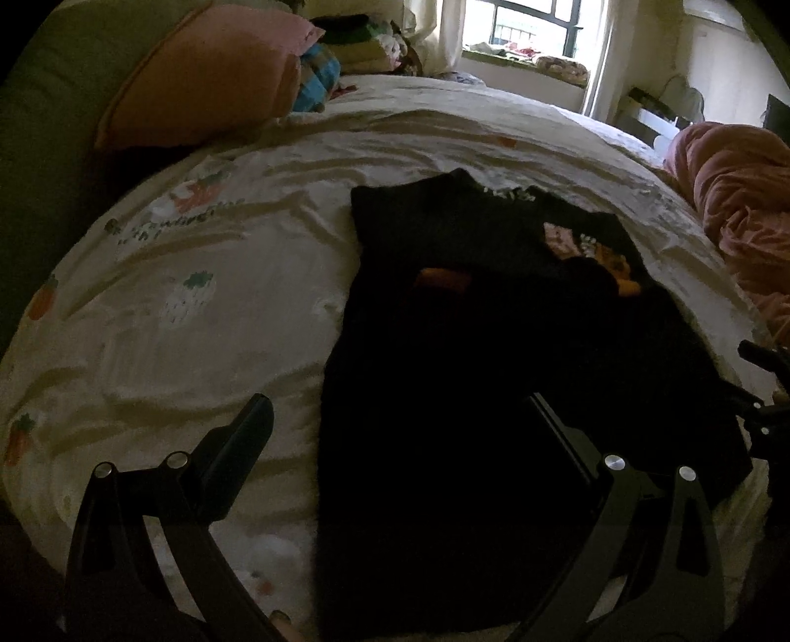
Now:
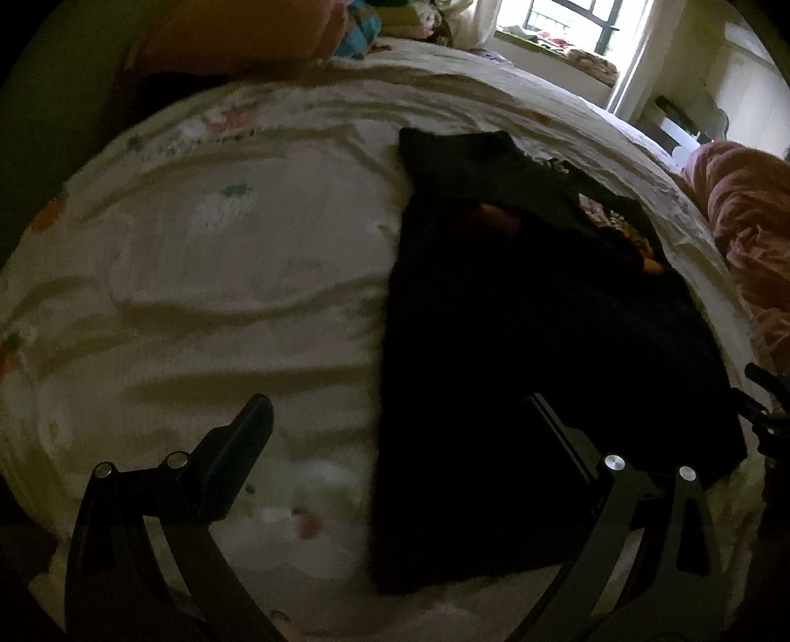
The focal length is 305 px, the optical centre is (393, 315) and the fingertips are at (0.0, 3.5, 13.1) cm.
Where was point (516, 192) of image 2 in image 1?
[470, 242]
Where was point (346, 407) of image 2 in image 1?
[291, 492]
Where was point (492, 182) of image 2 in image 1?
[444, 235]
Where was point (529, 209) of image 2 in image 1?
[482, 261]
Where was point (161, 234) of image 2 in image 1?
[137, 328]
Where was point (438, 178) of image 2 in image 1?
[387, 239]
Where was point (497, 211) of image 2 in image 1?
[443, 272]
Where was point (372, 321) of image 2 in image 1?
[313, 410]
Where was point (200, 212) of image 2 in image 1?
[168, 304]
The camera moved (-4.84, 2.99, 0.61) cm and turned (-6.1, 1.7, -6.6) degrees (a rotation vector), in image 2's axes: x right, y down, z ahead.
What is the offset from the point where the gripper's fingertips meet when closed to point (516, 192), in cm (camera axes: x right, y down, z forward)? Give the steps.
In image 1: (470, 242)
Lens distortion: too large to triangulate
Estimated depth ≈ 25.9 cm
Right of the camera ≈ 11.8 cm
Down from the camera ≈ -11.8 cm
From the fingertips = (right, down, depth) - fingertips = (11.8, -11.8, 25.9) - (0.0, 3.5, 13.1) = (11.8, -15.3, 12.8) cm
Would the fingertips close on that exact spot? no
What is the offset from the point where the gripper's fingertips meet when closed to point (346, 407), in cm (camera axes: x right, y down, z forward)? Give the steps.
In image 1: (291, 492)
Lens distortion: too large to triangulate
Estimated depth ≈ 14.2 cm
Right of the camera ≈ -2.3 cm
Down from the camera ≈ 4.5 cm
From the fingertips = (right, down, depth) - fingertips = (-2.3, 4.5, 14.2) - (0.0, 3.5, 13.1) = (-2.3, 1.0, 1.1) cm
Would the fingertips close on that exact spot? maybe
